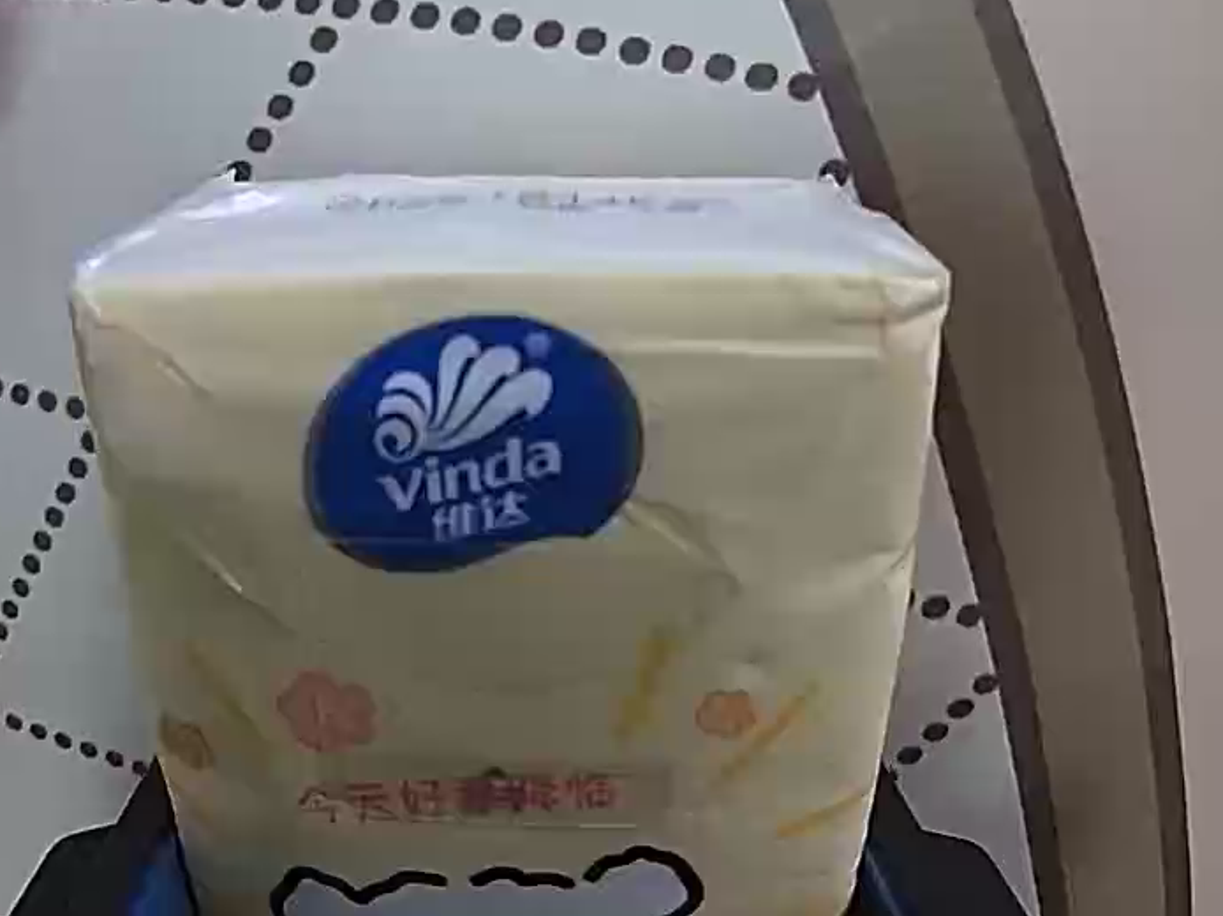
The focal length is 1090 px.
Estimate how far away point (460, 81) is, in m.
0.123
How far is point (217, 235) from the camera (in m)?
0.080
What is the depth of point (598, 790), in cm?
8.3
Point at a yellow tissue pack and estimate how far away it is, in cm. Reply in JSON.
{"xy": [518, 502], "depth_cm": 7.5}
